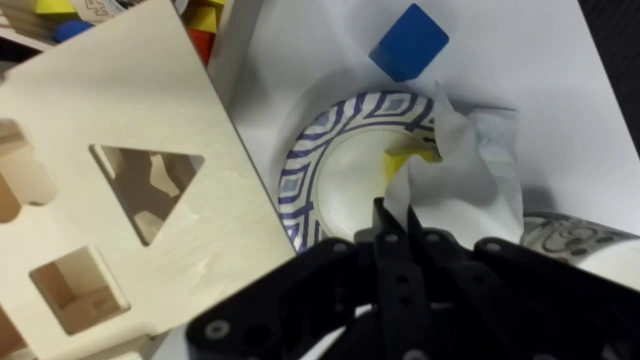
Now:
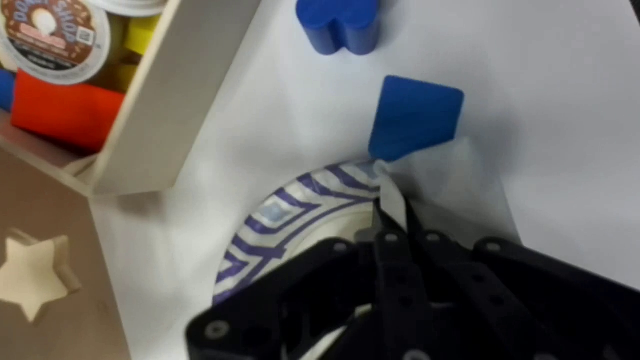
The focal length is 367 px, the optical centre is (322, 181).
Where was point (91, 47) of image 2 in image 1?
out of view
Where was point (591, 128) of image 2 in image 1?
[528, 24]
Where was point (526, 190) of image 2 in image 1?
[487, 73]
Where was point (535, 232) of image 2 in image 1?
[494, 102]
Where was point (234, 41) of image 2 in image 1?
out of view
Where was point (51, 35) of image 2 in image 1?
out of view
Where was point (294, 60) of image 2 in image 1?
out of view
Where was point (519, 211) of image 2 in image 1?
[483, 89]
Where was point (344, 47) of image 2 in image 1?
out of view
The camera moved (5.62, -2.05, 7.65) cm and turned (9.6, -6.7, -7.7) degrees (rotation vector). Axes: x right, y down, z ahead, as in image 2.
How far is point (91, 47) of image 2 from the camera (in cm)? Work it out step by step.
In image 1: out of view, so can't triangulate
Depth ≈ 16.4 cm
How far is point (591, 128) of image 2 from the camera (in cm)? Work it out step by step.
In image 1: (528, 24)
Lens distortion: small
Without the rotation = (528, 24) rotated by (-9.6, 6.7, 7.7) degrees = (592, 115)
Shift in y = 115 - 128 = -13 px
Pixels from centre = 115 - 181 = -66 px
Depth = (focal length × move down - pixels from centre × move ahead) / shift = (367 × (-2.05) - (-66) × 7.65) / (-13) = (-752.35 - (-504.9)) / (-13) = -247.45 / (-13) = 19.0 cm
